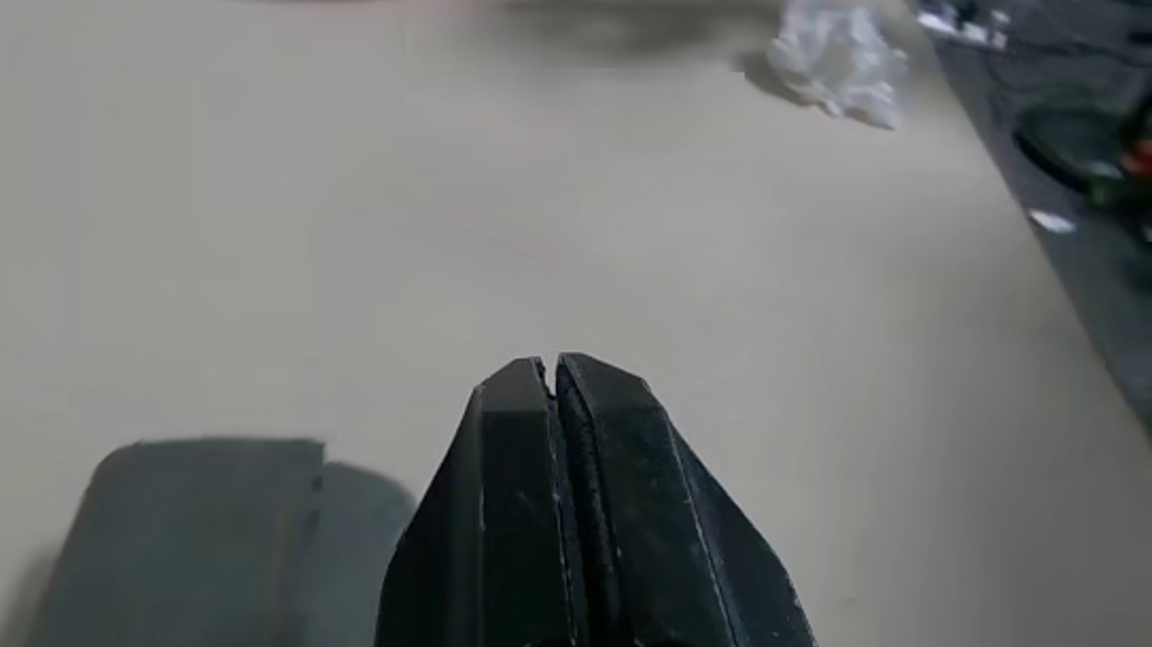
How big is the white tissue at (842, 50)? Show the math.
Real size: about 4.6 cm
Edges: (828, 111), (853, 8)
Apparent size = sqrt((853 - 828)^2 + (111 - 8)^2) = 106 px
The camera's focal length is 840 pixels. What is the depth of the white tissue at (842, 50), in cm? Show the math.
Depth = focal length * real size / apparent size = 840 * 4.6 / 106 = 36.5 cm
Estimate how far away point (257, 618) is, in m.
0.135
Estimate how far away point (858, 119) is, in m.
0.341
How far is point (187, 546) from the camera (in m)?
0.146
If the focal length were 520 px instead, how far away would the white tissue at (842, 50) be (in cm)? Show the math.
Depth = focal length * real size / apparent size = 520 * 4.6 / 106 = 22.6 cm
